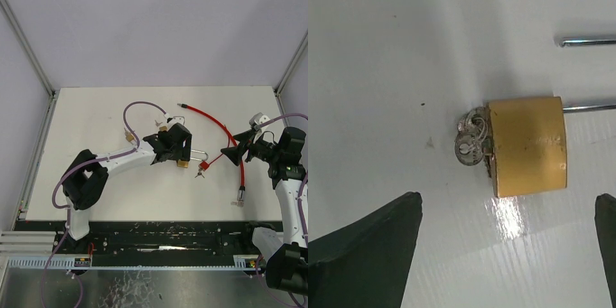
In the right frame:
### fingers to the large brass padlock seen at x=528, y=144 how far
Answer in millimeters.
64 millimeters

